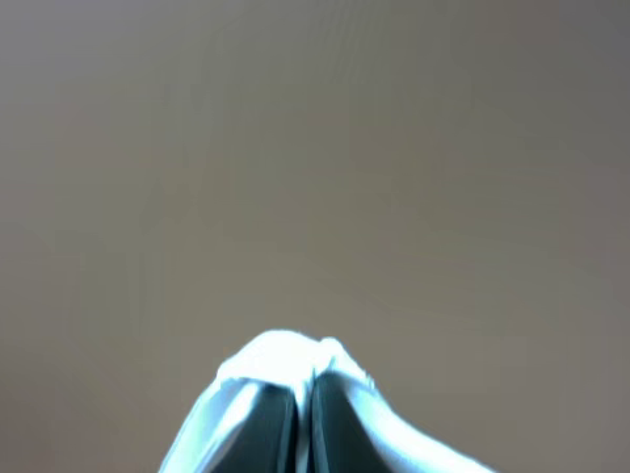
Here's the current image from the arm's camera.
I'm checking: point (256, 176) further than 420 millimetres from the camera?
Answer:
no
In three-dimensional space, how far apart are point (571, 141) and point (512, 66)?
Answer:
Measured in 3D, the distance from point (571, 141) to point (512, 66) is 73 millimetres.
What distance is point (571, 141) from the camera at?
Answer:
As far as I can tell, point (571, 141) is 320 millimetres from the camera.
I need the actual distance from point (512, 51) to point (302, 78), not the on-screen one.
Answer:
Point (302, 78) lies at a distance from point (512, 51) of about 150 millimetres.
